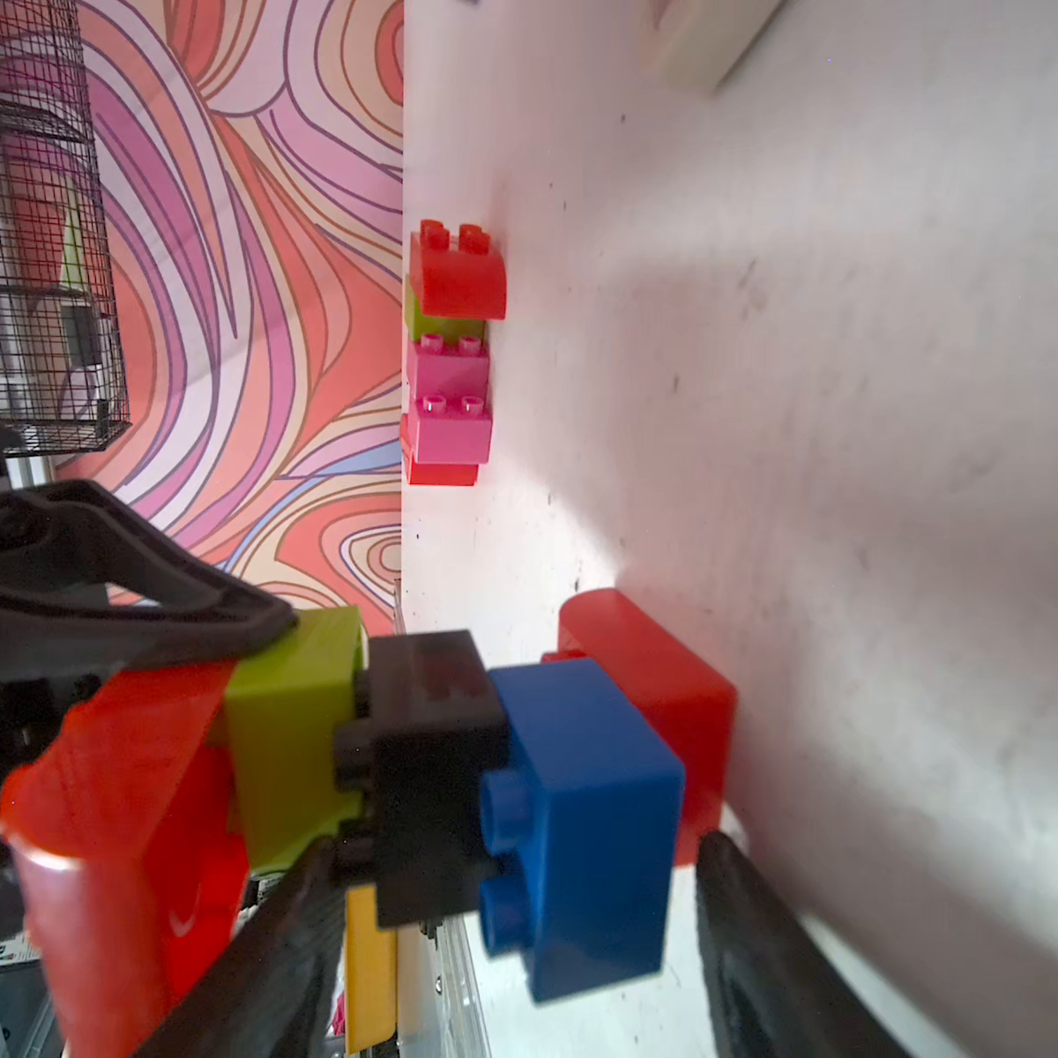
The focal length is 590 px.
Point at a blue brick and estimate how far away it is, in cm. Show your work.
Location: (581, 802)
Edge pixels: (480, 823), (675, 840)
Span in the image = sqrt((675 - 480)^2 + (840 - 823)^2) = 196 px
Actual span: about 2.5 cm
Distance = focal length * actual span / span in the image = 590 * 2.5 / 196 = 7.5 cm
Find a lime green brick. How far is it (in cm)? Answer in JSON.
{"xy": [293, 685], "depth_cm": 9.8}
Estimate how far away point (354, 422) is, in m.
0.697
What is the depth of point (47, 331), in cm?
54.6
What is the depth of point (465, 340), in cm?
26.1
